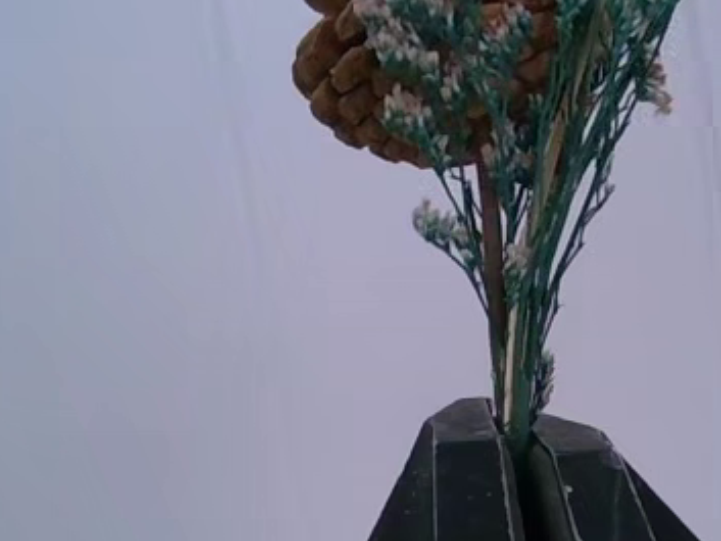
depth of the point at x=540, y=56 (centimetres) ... 9.4
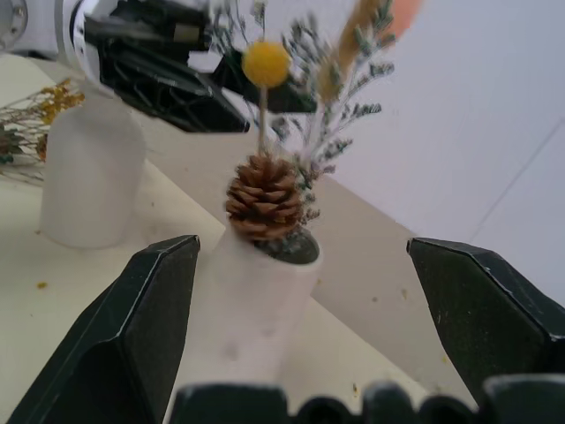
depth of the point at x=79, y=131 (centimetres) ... 26.9
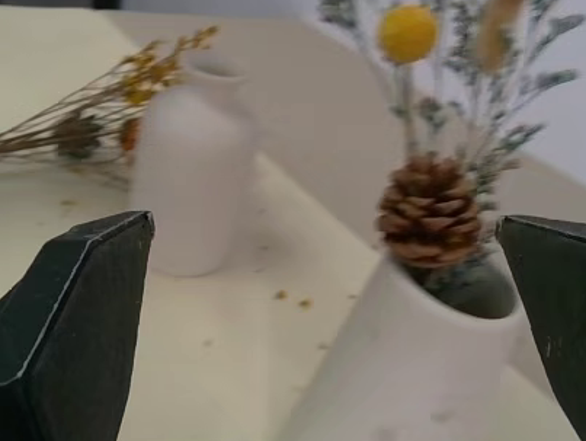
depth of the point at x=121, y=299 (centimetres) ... 8.6
